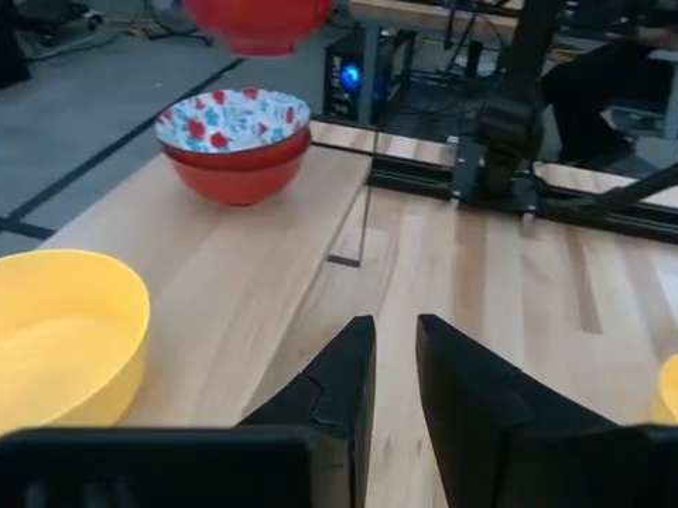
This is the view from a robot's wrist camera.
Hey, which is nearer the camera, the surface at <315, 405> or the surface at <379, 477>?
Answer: the surface at <315, 405>
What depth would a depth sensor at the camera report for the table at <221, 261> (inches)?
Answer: 13.1 inches
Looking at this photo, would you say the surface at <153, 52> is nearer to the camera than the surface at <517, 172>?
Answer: no
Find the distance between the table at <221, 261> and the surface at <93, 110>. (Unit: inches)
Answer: 114.1 inches
